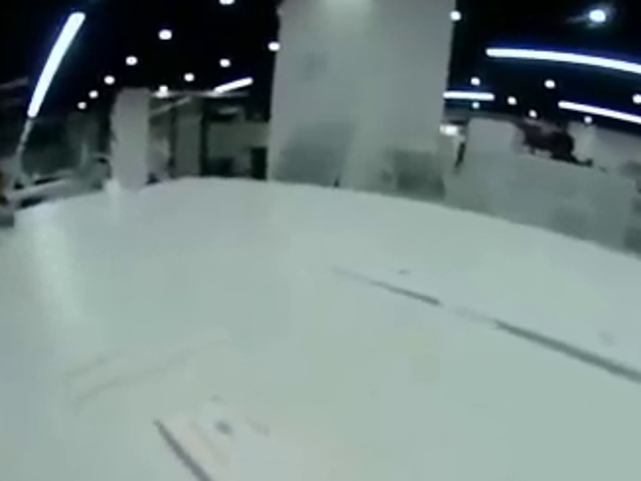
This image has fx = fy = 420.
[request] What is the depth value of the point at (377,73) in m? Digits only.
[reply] 2.817
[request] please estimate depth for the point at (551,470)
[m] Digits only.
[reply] 0.128
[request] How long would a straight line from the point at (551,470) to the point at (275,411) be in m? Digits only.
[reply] 0.124
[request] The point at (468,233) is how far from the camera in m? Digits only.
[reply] 0.574
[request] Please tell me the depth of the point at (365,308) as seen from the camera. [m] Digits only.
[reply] 0.293
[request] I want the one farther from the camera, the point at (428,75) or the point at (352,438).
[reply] point at (428,75)
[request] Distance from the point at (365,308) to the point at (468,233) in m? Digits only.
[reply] 0.339
